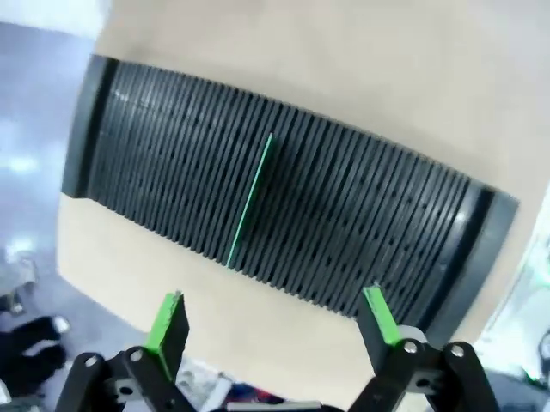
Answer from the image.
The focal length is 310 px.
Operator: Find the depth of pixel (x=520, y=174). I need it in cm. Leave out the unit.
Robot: 25
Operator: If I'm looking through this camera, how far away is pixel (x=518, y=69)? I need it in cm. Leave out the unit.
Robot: 24
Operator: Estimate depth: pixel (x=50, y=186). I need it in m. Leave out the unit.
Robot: 1.49
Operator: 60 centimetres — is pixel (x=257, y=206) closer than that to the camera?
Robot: yes
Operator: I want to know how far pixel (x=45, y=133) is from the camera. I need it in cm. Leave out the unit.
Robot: 145
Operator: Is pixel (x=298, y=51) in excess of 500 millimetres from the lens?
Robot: no
